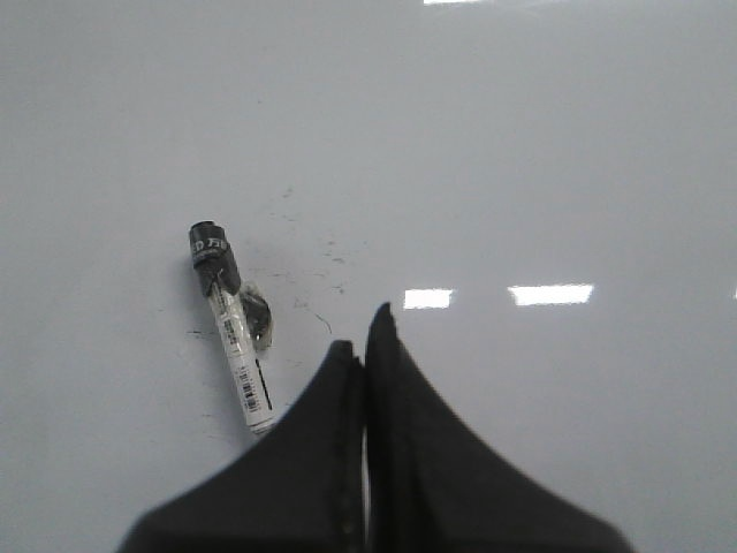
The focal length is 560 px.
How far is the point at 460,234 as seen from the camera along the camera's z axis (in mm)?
335

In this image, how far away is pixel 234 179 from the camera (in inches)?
13.39

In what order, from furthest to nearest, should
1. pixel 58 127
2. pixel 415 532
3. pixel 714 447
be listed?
pixel 58 127, pixel 714 447, pixel 415 532

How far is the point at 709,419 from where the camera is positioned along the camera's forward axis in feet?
1.047

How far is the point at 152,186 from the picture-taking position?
33.9cm

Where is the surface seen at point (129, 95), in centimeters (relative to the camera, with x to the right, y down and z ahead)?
(-14.7, -9.5, 34.9)

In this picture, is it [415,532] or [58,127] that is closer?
[415,532]

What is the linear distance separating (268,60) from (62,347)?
0.207 m

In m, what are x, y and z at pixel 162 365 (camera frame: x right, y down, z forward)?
(-0.116, 0.065, 0.320)

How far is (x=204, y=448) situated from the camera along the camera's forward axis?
312 mm

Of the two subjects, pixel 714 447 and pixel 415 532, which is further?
pixel 714 447

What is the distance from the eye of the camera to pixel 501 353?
1.062 ft

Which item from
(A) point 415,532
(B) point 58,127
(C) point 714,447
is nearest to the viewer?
(A) point 415,532

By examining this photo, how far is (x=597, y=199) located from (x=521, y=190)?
45 mm

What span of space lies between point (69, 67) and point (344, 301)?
224mm

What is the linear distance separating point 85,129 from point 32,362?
0.456ft

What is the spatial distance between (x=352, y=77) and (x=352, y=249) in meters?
0.108

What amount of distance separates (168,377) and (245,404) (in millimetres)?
52

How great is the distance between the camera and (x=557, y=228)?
13.26 inches

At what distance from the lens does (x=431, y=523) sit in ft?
0.202

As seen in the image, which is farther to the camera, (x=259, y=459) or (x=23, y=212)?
(x=23, y=212)

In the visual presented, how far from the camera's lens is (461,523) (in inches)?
2.35

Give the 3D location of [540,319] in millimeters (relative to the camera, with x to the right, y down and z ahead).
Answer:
(99, 40, 327)
